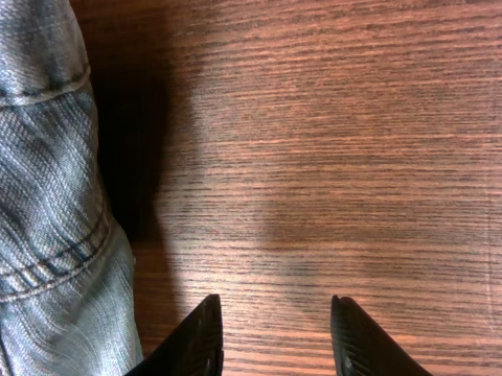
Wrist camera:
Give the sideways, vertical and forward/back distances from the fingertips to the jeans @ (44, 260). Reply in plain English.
Your fingertips get to the jeans if you move the hand 64 millimeters left, 15 millimeters up and 2 millimeters forward.
